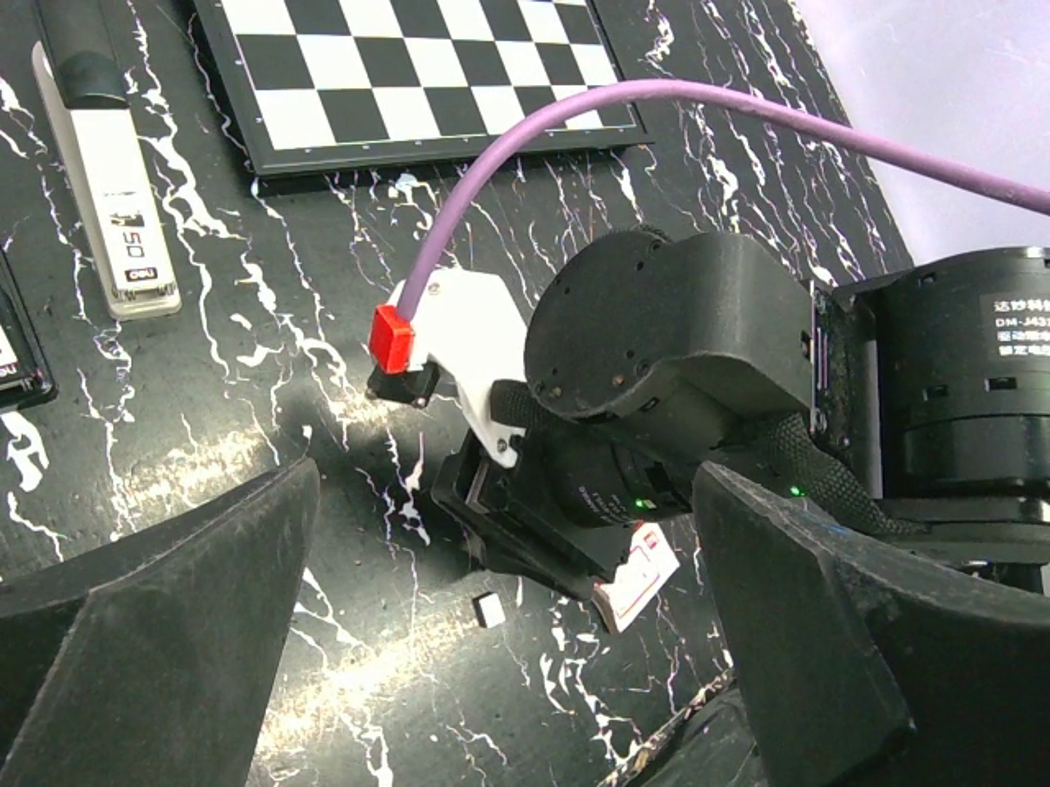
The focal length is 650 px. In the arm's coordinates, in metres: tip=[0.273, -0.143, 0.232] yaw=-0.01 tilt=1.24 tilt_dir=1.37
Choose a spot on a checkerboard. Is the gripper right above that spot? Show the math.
Checkerboard: at (337, 82)
Where the gripper would land: (296, 546)
Offset right in the picture ≈ -0.013 m (measured in the arm's xy plane; from this camera angle, the point appears right of the landing spot)
Offset up in the picture ≈ 0.268 m
Picture right, in the arm's axes = (cos(yaw), sin(yaw)) = (cos(-0.01), sin(-0.01)) = (1.000, -0.010)
Picture up, in the arm's axes = (-sin(yaw), cos(yaw)) = (0.010, 1.000)
Move = offset right × picture right + offset up × picture up = -0.013 × (1.000, -0.010) + 0.268 × (0.010, 1.000) = (-0.010, 0.268) m
New position = tip + move = (0.273, -0.143) + (-0.010, 0.268) = (0.263, 0.125) m
Distance to move = √((-0.010)² + 0.268²) = 0.268 m
Lined up (within 0.02 m)? 0.268 ≥ 0.02, so no
